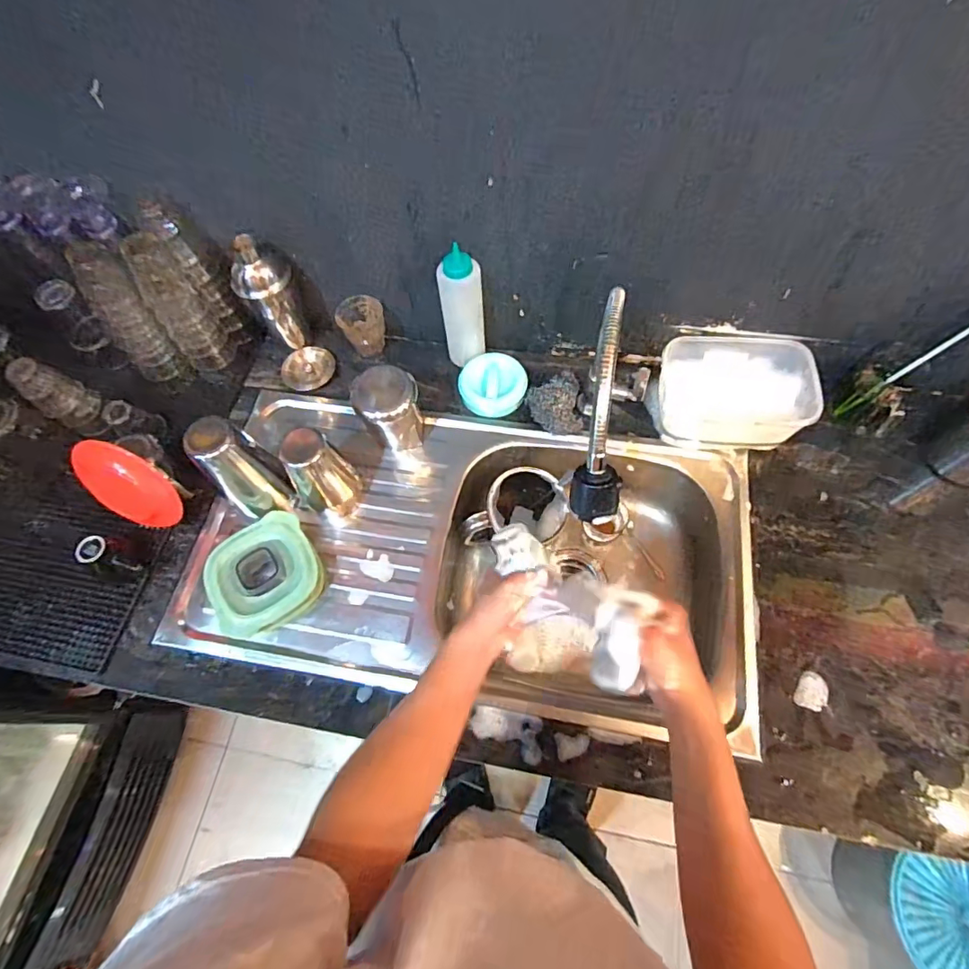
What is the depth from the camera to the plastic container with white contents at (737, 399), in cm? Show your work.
Edges: (656, 394), (823, 394)
Real size parallel to the image plane ≈ 23.7 cm
Size in pixels = 823 − 656 = 167 px
Focal length ≈ 510 px
Depth = focal length × real size ÷ size in pixels = 510 × 23.7 ÷ 167 = 72.4 cm
